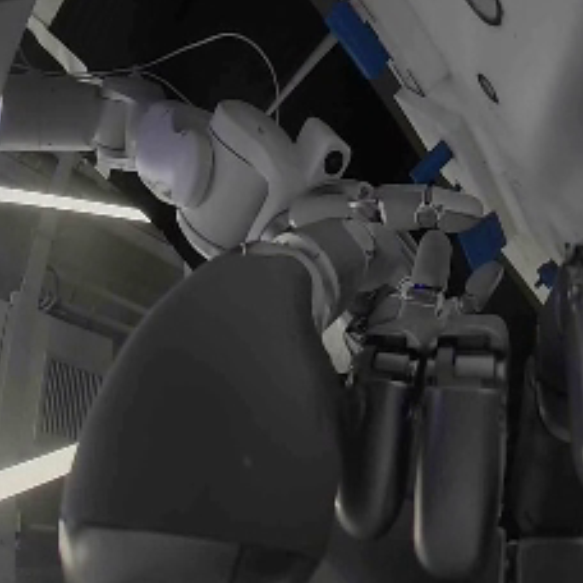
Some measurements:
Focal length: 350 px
Input: distance from camera to the surface at (566, 111)? (Unit: m) Tell me briefly.
Output: 0.075 m, roughly.
Input: Kindly provide the distance between the surface at (558, 239) and the surface at (88, 328). (Unit: m) Tell me briefly.
Output: About 2.807 m.
Input: Report the depth value at the surface at (487, 101). (Unit: m) Answer in a sentence.
Output: It's roughly 0.133 m from the lens.
